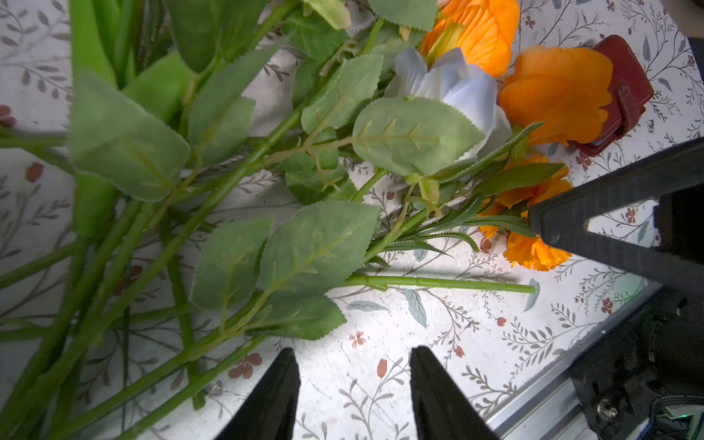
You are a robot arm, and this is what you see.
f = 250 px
Could you work out the full three-part move from my fingertips to the orange tulip near column 556, row 89?
right: 13.1cm, up: 8.7cm, forward: 11.4cm

how far the red wallet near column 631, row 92 from gripper fingers
32.3cm

